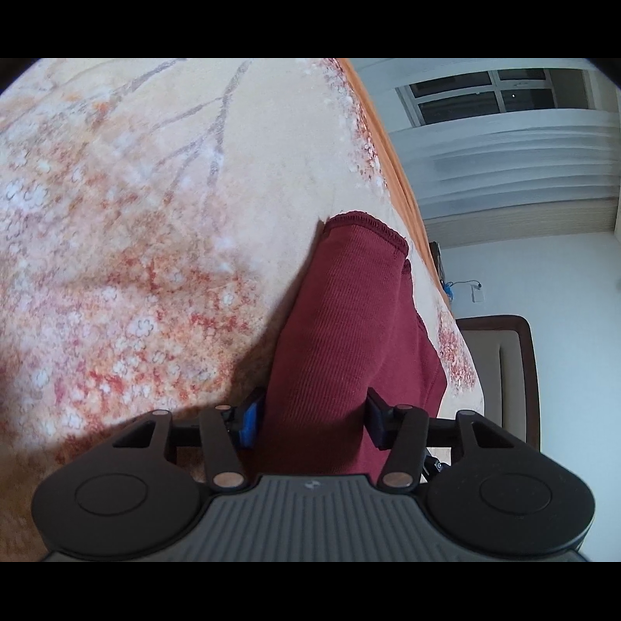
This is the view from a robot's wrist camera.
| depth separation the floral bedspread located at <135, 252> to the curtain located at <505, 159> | 148.8 cm. |
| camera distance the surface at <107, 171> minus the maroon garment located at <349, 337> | -6.5 cm. |
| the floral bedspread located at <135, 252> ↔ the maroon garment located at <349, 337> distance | 10.0 cm. |
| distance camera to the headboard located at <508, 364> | 144.6 cm. |
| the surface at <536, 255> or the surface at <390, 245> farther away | The surface at <536, 255>. |
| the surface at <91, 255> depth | 7.4 cm. |
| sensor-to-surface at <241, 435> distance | 9.5 cm. |
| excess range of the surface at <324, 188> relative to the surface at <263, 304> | 3.7 cm. |
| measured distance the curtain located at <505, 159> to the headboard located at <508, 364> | 157.1 cm. |
